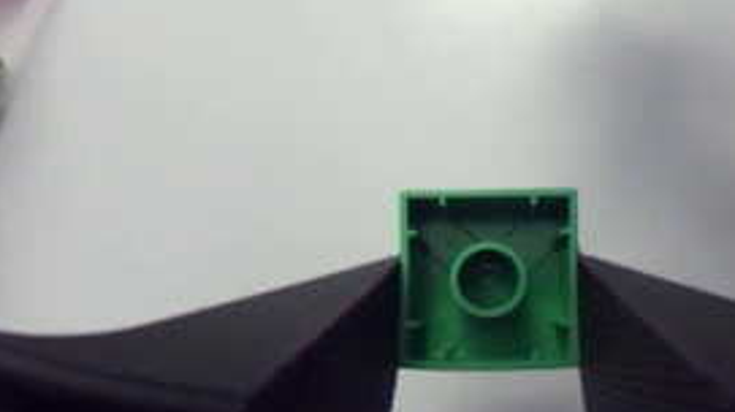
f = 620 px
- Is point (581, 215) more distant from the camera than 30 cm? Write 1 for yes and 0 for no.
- 0
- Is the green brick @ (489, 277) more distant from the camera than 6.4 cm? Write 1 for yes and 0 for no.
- 1
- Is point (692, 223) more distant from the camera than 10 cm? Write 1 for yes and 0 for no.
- 1
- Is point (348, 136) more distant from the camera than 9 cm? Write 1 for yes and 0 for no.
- 1
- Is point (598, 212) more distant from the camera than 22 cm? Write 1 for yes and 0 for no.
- 0
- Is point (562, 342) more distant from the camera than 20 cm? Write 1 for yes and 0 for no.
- 0
